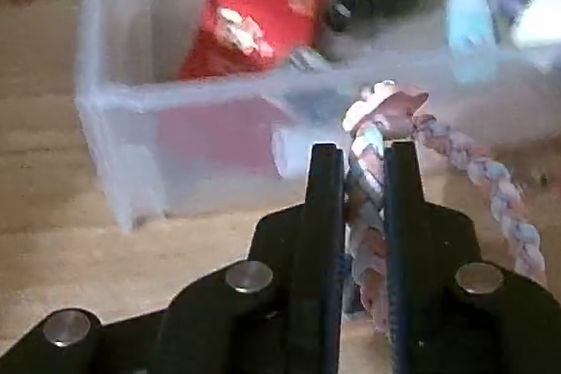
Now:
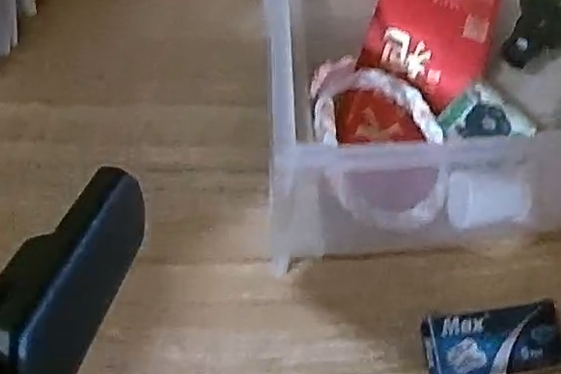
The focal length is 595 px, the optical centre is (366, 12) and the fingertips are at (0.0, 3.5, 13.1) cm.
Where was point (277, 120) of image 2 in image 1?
[79, 67]
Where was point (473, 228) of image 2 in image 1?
[295, 178]
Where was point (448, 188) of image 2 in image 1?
[272, 141]
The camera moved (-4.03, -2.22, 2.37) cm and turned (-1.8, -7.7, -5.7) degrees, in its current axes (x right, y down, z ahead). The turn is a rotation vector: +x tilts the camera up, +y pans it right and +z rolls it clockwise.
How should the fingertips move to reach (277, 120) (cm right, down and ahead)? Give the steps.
Same point in image 1: (79, 67)
Lens distortion: too large to triangulate
Depth by eye ≈ 14.9 cm
Right of the camera = (x - centre x) · depth / focal length = (277 - 366) · 14.9 / 595 = -2.2 cm
Down from the camera = (y - centre y) · depth / focal length = (120 - 12) · 14.9 / 595 = 2.7 cm
From the fingertips = (right, down, depth) - fingertips = (-2.2, 2.7, 14.9) - (0.0, 3.5, 13.1) = (-2.2, -0.8, 1.8) cm
Between the fingers? no
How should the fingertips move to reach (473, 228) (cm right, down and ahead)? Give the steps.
Same point in image 1: (295, 178)
Lens distortion: too large to triangulate
Depth by eye ≈ 19.8 cm
Right of the camera ≈ 3.8 cm
Down from the camera ≈ 7.6 cm
From the fingertips = (right, down, depth) - fingertips = (3.8, 7.6, 19.8) - (0.0, 3.5, 13.1) = (3.8, 4.1, 6.7) cm
Between the fingers? no
